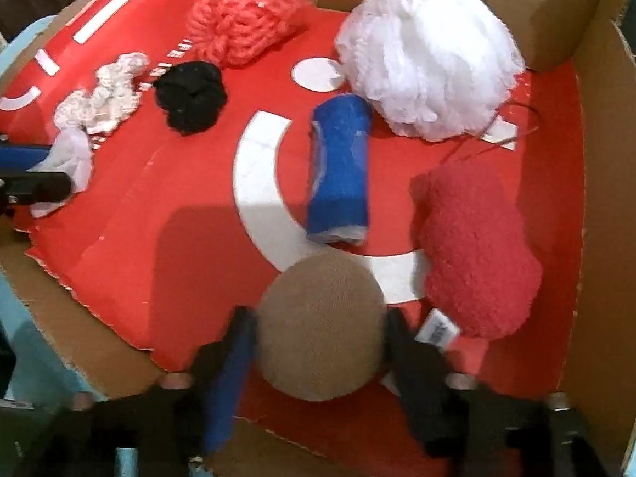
Question: How wide should I open the fingers to get around the tan knitted roll?
(a) 12 centimetres
(b) 4 centimetres
(c) 7 centimetres
(d) 19 centimetres
Answer: b

Question: Calculate the distance from the tan knitted roll near [320, 314] to the fluffy white toy near [424, 51].
(a) 11 centimetres
(b) 20 centimetres
Answer: a

Question: At what distance from the camera does the fluffy white toy near [424, 51] appear?
(a) 22 centimetres
(b) 40 centimetres
(c) 12 centimetres
(d) 72 centimetres
Answer: c

